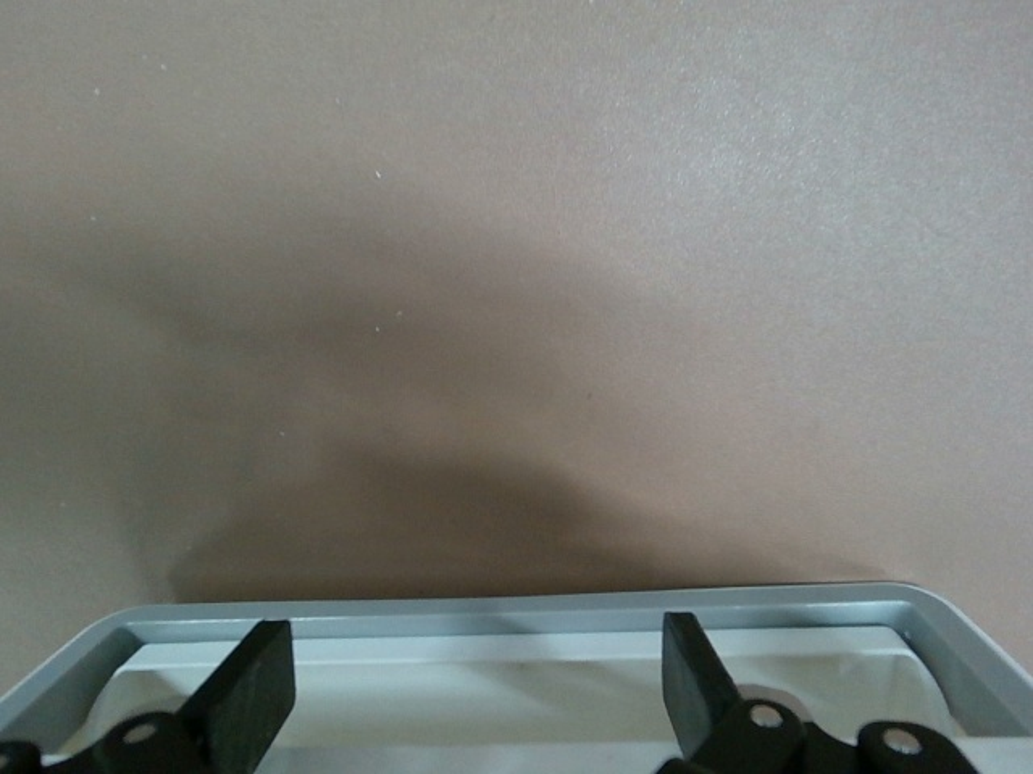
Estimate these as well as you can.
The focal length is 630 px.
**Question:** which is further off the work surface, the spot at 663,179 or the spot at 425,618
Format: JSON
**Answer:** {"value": "spot at 425,618"}

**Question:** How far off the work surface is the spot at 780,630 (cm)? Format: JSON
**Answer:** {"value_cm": 1.8}

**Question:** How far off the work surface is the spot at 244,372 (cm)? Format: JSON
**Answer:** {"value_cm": 0.0}

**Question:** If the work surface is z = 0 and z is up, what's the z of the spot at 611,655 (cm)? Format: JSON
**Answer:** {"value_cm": 2.6}

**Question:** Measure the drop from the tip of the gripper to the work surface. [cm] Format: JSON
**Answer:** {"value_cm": 4.5}

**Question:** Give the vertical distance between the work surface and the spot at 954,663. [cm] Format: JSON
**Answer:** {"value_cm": 3.1}

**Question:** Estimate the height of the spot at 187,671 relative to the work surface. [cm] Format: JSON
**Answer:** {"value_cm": 3.5}

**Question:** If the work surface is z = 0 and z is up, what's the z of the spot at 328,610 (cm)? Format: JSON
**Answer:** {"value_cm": 1.9}

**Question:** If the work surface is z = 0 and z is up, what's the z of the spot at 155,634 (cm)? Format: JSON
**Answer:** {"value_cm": 2.4}

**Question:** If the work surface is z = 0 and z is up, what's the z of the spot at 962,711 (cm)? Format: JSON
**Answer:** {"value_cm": 3.9}

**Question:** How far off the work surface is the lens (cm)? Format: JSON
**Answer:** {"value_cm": 18.4}

